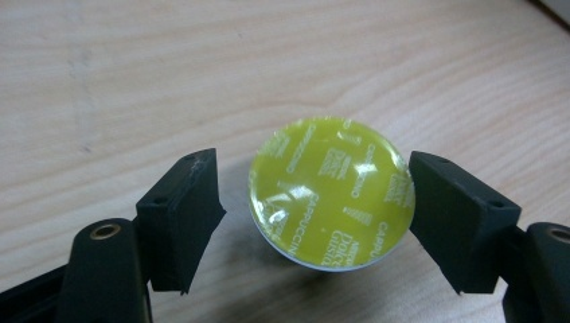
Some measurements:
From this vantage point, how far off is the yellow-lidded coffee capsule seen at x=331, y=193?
8.7 centimetres
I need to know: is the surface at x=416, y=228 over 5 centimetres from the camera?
yes
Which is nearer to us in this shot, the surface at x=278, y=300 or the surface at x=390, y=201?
the surface at x=390, y=201
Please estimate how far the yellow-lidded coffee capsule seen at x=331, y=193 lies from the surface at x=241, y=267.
5.2 centimetres
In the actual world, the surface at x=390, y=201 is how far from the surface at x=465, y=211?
2.0 centimetres
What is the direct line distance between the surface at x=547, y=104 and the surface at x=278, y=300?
17.9 centimetres
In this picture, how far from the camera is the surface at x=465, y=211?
7.3 centimetres
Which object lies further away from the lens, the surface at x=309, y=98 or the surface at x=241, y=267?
the surface at x=309, y=98
